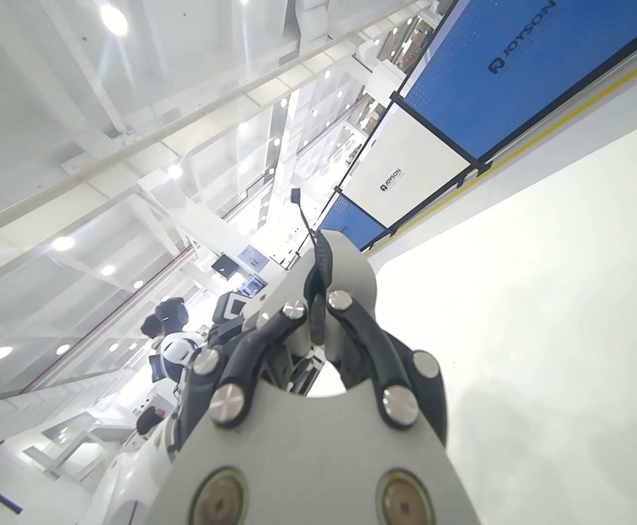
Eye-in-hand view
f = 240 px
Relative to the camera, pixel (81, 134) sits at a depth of 173.6in.
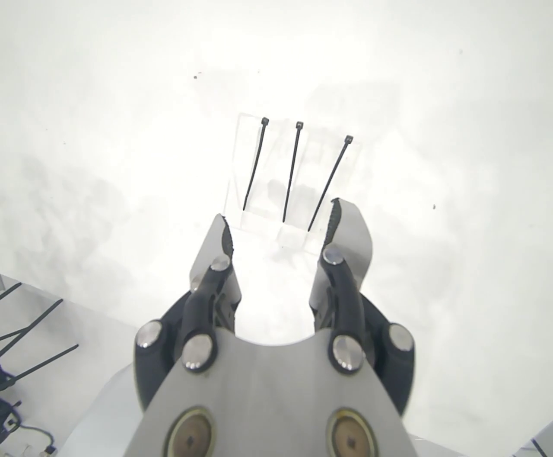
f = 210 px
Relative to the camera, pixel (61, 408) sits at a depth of 95.8in.
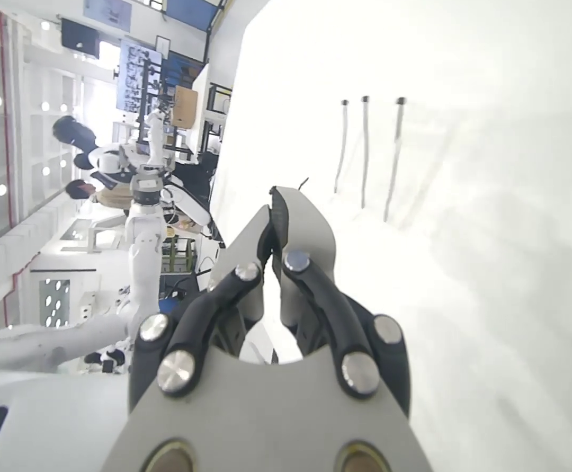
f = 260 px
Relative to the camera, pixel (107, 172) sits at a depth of 61.0in.
